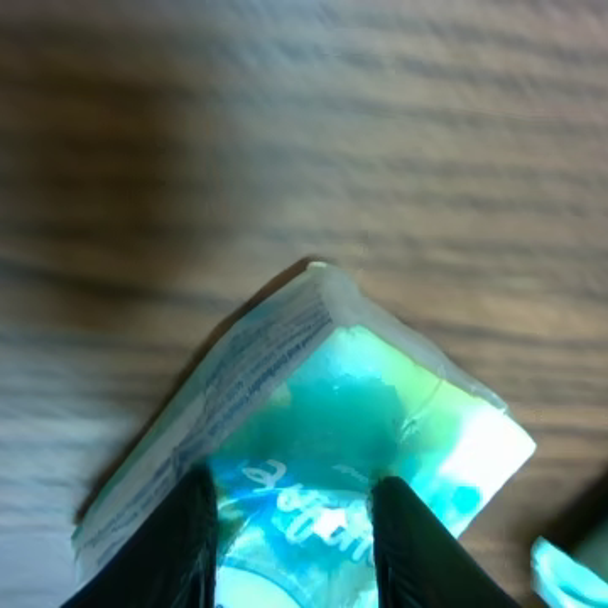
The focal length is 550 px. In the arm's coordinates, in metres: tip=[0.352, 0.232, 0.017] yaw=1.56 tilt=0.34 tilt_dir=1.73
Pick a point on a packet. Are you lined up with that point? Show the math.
Packet: pixel (323, 404)
Going straight down, the gripper lands at: (308, 502)
Gap right in the image ≈ 0.003 m
Gap up in the image ≈ 0.018 m
Image right, in the arm's axes = (cos(yaw), sin(yaw)) = (cos(1.56), sin(1.56)) = (0.011, 1.000)
Image up, in the arm's axes = (-sin(yaw), cos(yaw)) = (-1.000, 0.011)
Move = gap right · image right + gap up · image up = 0.003 · (0.011, 1.000) + 0.018 · (-1.000, 0.011) = (-0.018, 0.003) m
Goal = tip + move = (0.352, 0.232) + (-0.018, 0.003) = (0.334, 0.235) m
Length of the move = √((-0.018)² + 0.003²) = 0.018 m
Lined up (within 0.02 m)? 0.018 < 0.02, so yes
